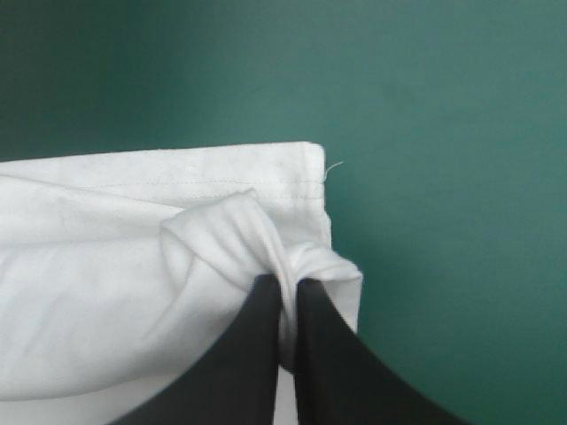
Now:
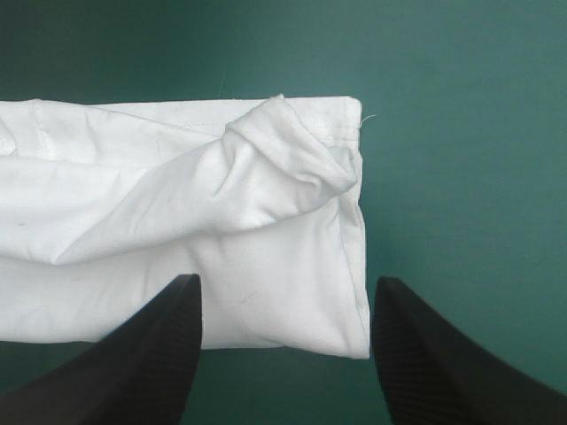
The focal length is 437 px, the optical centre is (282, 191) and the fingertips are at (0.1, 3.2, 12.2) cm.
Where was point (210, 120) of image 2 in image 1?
[129, 179]
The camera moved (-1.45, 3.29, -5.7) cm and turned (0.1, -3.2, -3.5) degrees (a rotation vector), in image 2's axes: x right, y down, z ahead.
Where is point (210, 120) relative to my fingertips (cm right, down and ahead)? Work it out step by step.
In image 1: (129, 179)
Lens distortion: small
Corrected for the turn = (129, 179) rotated by (-0.1, 3.2, 3.5) degrees = (157, 172)
Disparity in x = 157 - 210 = -53 px
Pixels from centre = 157 - 282 = -125 px
Depth = (focal length × move right - pixels from centre × move ahead) / disparity = (437 × (-1.45) - (-125) × (-5.7)) / (-53) = (-633.65 - 712.5) / (-53) = -1346.15 / (-53) = 25.4 cm
Right of the camera = (x - centre x) × depth / focal length = (210 - 282) × 25.4 / 437 = -4.2 cm
Down from the camera = (y - centre y) × depth / focal length = (120 - 191) × 25.4 / 437 = -4.1 cm
Offset = (right, down, depth) - fingertips = (-4.2, -4.1, 25.4) - (0.1, 3.2, 12.2) = (-4.3, -7.3, 13.2) cm
Between the fingers? no
